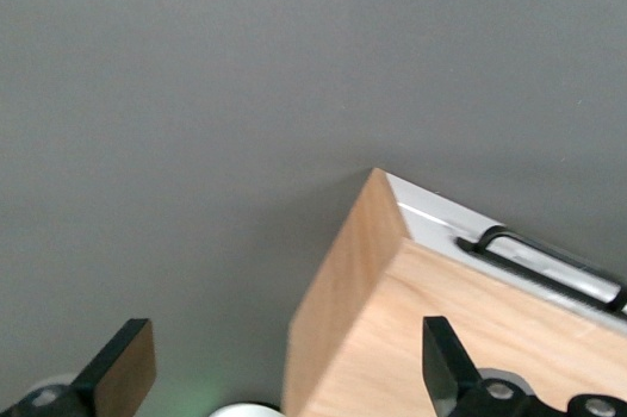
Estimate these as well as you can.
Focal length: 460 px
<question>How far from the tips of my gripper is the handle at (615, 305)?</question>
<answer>about 430 mm</answer>
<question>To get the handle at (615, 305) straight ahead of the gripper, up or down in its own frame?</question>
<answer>down</answer>
